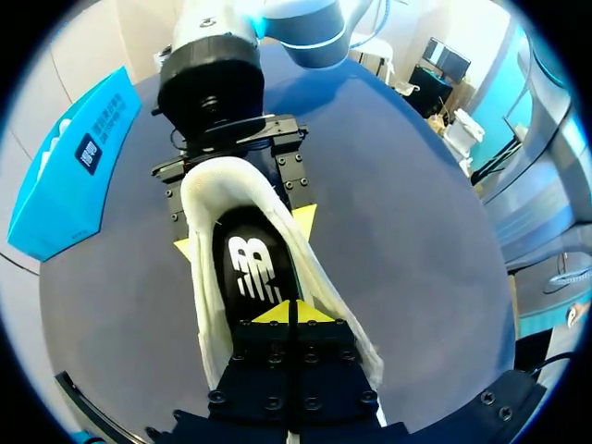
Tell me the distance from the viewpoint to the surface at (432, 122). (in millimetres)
1270mm
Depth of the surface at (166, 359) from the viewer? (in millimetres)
135mm
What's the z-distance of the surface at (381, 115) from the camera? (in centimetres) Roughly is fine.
30cm
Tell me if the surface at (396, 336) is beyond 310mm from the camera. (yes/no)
no
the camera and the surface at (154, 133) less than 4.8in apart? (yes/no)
no
